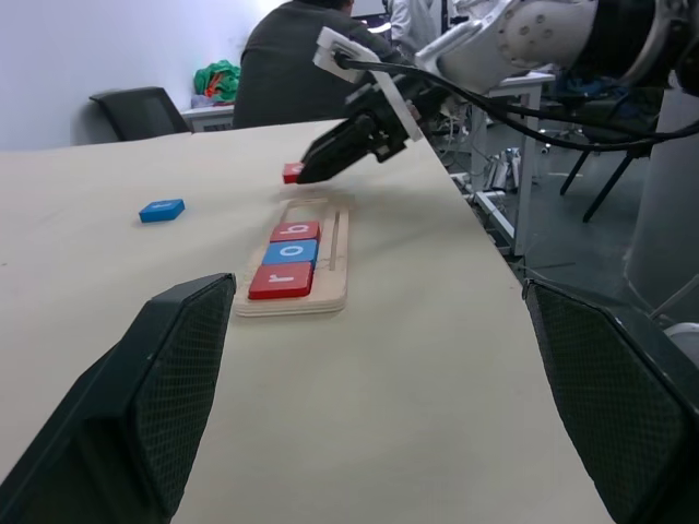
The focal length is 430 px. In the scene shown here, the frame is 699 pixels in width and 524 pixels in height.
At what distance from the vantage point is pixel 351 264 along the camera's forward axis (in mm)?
282

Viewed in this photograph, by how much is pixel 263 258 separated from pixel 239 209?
0.141 m

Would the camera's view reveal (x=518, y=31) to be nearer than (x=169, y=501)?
No

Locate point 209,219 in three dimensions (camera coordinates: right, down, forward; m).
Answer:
(-0.121, -0.039, 0.375)

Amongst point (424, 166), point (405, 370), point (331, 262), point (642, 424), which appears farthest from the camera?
point (424, 166)

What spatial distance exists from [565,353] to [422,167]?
393 millimetres

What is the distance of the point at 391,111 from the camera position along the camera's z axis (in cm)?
34.5

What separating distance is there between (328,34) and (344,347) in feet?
0.806

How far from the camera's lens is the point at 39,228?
0.405 meters

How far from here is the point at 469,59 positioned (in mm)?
319

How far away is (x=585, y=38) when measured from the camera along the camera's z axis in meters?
0.291

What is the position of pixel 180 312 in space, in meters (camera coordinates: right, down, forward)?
(-0.028, 0.008, 0.073)

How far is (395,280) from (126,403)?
21.0cm

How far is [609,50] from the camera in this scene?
29.3cm

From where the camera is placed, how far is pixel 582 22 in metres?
0.287

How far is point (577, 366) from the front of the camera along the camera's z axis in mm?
79

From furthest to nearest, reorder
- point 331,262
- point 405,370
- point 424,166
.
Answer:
point 424,166 → point 331,262 → point 405,370

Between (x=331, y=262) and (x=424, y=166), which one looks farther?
(x=424, y=166)

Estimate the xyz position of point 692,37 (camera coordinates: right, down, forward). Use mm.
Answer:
(229, -151, 282)

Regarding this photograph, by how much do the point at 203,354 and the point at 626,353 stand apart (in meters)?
0.073

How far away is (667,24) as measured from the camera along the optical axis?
281 mm

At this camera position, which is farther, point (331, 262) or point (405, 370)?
point (331, 262)

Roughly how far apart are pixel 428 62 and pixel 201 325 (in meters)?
0.315
